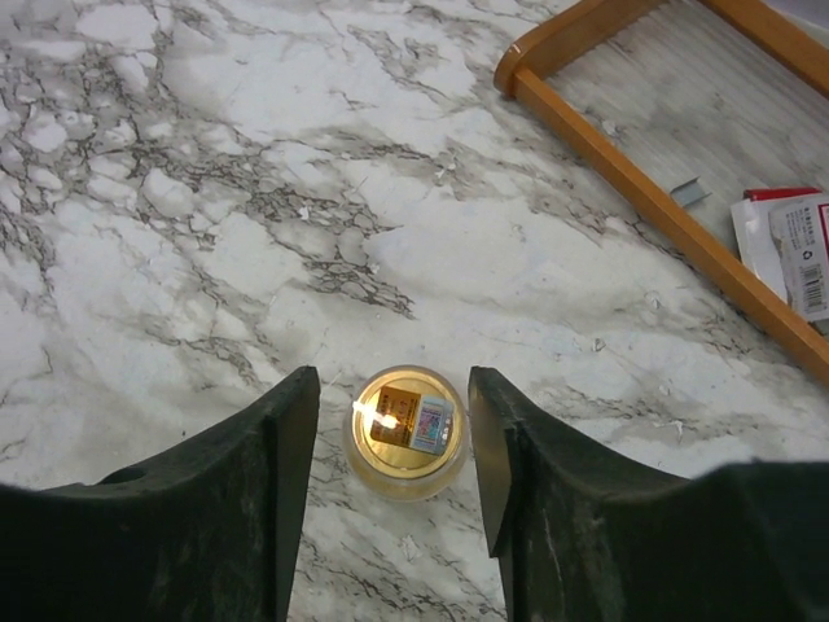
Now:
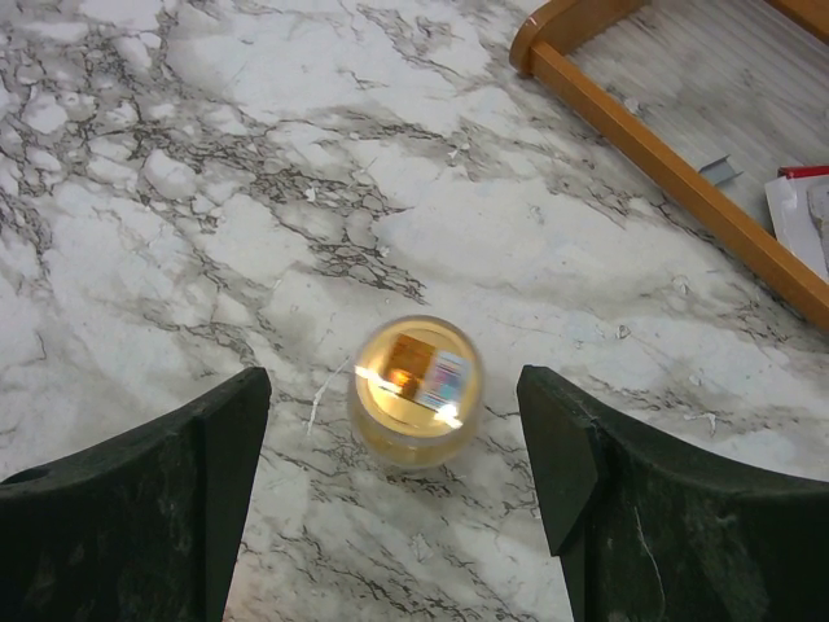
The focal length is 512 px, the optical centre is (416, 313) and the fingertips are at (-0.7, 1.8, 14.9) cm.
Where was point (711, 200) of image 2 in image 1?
[679, 221]
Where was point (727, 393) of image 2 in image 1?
[693, 401]
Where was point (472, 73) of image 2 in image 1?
[458, 94]
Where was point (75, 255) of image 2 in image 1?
[78, 272]
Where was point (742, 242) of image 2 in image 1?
[708, 261]
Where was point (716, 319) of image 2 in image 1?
[685, 332]
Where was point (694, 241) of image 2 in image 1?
[666, 258]
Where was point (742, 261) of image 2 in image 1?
[709, 277]
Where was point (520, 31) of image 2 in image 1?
[504, 57]
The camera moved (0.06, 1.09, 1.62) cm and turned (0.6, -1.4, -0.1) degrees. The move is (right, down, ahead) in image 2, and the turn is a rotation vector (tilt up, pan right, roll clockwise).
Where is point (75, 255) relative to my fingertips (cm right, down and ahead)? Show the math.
In image 1: (78, 272)
Lens distortion: small
Corrected for the turn = (78, 272) rotated by (-0.6, 1.4, 0.1) degrees = (96, 277)
Disparity in y = 277 − 255 = 22 px
Pixels from centre = 277 − 313 = -36 px
Depth = (focal length × move down − pixels from centre × move ahead) ÷ disparity = (512 × 1.09 − (-36) × 1.62) ÷ 22 = (558.08 − (-58.32)) ÷ 22 = 616.4 ÷ 22 = 28.0 cm
Right of the camera ≈ -18.9 cm
Down from the camera ≈ -3.2 cm
From the fingertips = (right, down, depth) − fingertips = (-18.9, -3.2, 28.0) − (-0.7, 1.8, 14.9) = (-18.2, -5.0, 13.1) cm
Between the fingers? no
